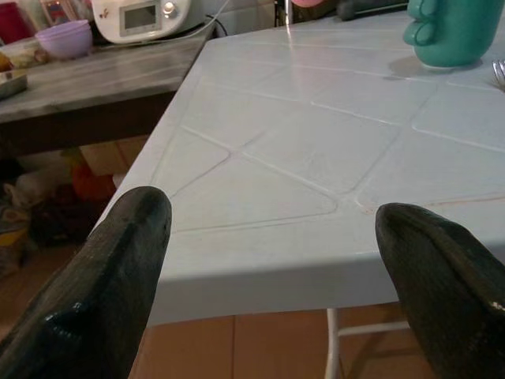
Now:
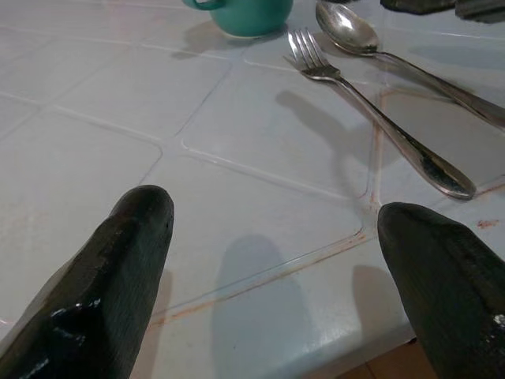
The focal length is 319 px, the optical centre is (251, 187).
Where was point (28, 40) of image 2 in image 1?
[267, 68]
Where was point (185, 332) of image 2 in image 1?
[453, 212]
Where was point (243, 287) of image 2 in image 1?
[488, 199]
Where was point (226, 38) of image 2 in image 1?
[425, 68]
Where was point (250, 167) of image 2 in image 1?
[474, 143]
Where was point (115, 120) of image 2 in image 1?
[356, 112]
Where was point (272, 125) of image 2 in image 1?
[486, 122]
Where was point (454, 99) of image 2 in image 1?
out of view
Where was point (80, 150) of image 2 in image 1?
[338, 126]
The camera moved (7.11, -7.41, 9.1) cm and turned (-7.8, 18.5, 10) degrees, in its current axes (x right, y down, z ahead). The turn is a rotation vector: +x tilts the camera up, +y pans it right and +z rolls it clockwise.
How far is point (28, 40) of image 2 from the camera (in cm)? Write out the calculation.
In image 1: (267, 68)
Lens distortion: small
Corrected for the turn = (267, 68) rotated by (7.8, -18.5, -10) degrees = (132, 16)
Disparity in x = 132 − 28 = 104 px
Pixels from centre = 132 − 251 = -119 px
Depth = (focal length × move right − pixels from centre × move ahead) ÷ disparity = (319 × 7.11 − (-119) × 9.1) ÷ 104 = (2268.09 − (-1082.9)) ÷ 104 = 3350.99 ÷ 104 = 32.2 cm
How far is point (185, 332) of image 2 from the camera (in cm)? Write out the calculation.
In image 1: (453, 212)
Lens distortion: small
Corrected for the turn = (453, 212) rotated by (7.8, -18.5, -10) degrees = (328, 145)
Disparity in y = 145 − 332 = -187 px
Pixels from centre = 145 − 187 = -42 px
Depth = (focal length × move down − pixels from centre × move ahead) ÷ disparity = (319 × (-7.41) − (-42) × 9.1) ÷ (-187) = (-2363.79 − (-382.2)) ÷ (-187) = -1981.59 ÷ (-187) = 10.6 cm
